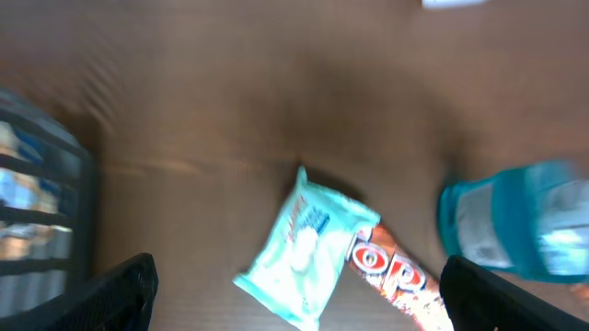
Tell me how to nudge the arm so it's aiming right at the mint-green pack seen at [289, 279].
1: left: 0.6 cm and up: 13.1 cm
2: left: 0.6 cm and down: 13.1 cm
2
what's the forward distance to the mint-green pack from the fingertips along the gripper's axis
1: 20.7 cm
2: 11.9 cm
2
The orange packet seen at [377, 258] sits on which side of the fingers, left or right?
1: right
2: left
1
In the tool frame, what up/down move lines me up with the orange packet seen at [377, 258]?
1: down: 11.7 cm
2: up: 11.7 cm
1
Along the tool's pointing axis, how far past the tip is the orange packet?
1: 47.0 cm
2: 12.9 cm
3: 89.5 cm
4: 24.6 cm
2
